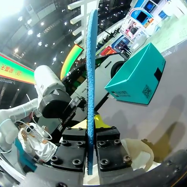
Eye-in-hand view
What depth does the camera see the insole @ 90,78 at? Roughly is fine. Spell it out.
Eight centimetres.
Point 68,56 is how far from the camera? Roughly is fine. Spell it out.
Six hundred sixty centimetres.
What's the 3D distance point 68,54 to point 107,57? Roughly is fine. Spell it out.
Five hundred forty-seven centimetres.
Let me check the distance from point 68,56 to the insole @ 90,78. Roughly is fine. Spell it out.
Seven hundred sixty-three centimetres.
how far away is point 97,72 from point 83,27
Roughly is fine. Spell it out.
Six hundred two centimetres.
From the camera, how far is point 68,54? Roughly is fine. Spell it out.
Six hundred seventy-six centimetres.
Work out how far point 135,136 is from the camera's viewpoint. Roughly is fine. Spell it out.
Twenty-three centimetres.
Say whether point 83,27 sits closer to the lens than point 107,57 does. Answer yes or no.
No.
